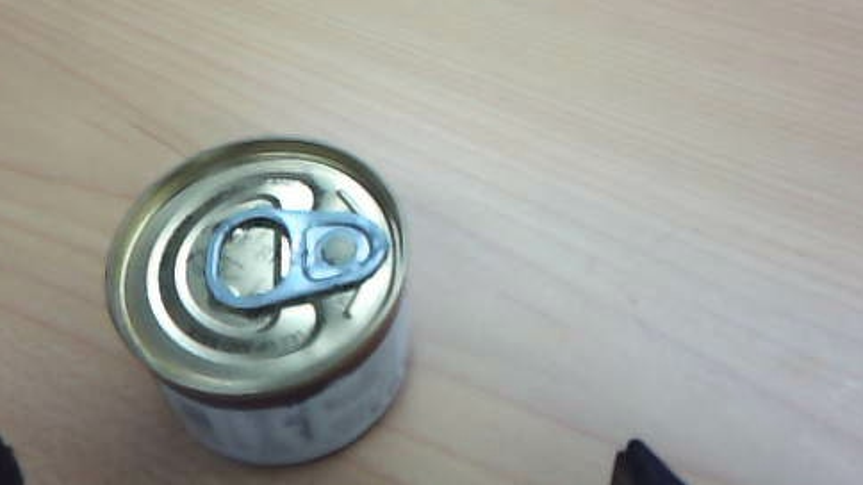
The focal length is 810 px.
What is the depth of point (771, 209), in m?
0.198
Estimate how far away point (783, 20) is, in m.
0.242
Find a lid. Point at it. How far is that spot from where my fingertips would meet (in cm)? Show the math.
Where the fingertips would meet: at (319, 470), depth ≈ 9.6 cm
Lid: at (255, 263), depth ≈ 14.6 cm
Forward = object depth - fingertip depth = 14.6 - 9.6 = 5.0 cm
Right of the fingertips ≈ -1.6 cm
Down from the fingertips ≈ -1.8 cm
Total distance = √(forward² + right² + down²) = √(5.0² + (-1.6)² + (-1.8)²) = 5.5 cm
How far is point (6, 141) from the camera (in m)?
0.222
